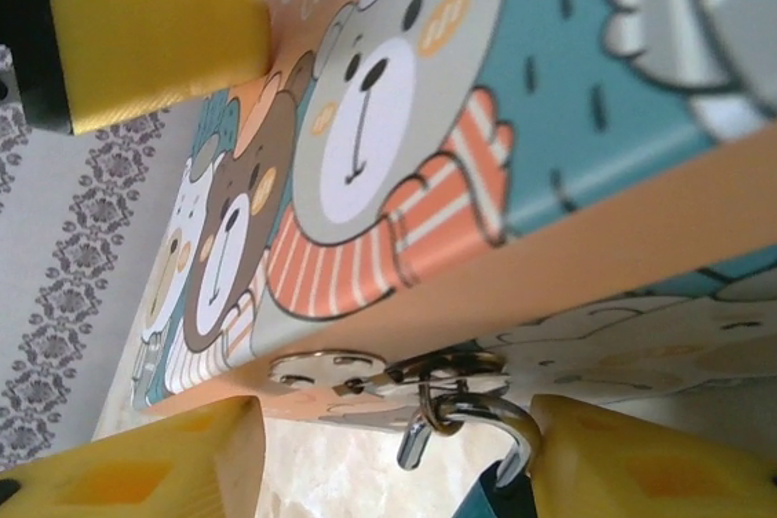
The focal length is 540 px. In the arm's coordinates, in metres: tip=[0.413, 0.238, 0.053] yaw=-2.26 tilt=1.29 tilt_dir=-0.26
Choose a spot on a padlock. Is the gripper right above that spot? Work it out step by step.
Padlock: at (498, 513)
Where the gripper would land: (396, 422)
Error right in the picture ≈ 0.003 m
Error up in the picture ≈ -0.013 m
Picture right, in the arm's axes = (cos(yaw), sin(yaw)) = (cos(-2.26), sin(-2.26)) = (-0.636, -0.772)
Picture up, in the arm's axes = (-sin(yaw), cos(yaw)) = (0.772, -0.636)
Move = error right × picture right + error up × picture up = 0.003 × (-0.636, -0.772) + (-0.013) × (0.772, -0.636) = (-0.012, 0.006) m
Goal = tip + move = (0.413, 0.238) + (-0.012, 0.006) = (0.401, 0.244) m
Length of the move = √((-0.012)² + 0.006²) = 0.013 m
Lined up (within 0.02 m)? 0.013 < 0.02, so yes
